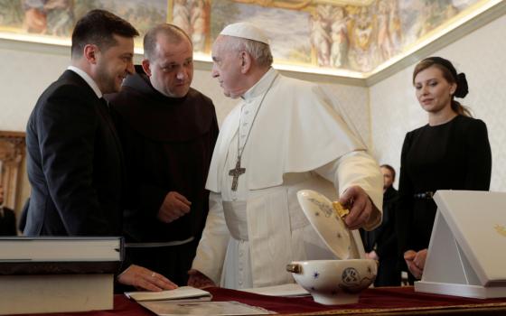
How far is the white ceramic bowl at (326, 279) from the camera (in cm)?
139.5
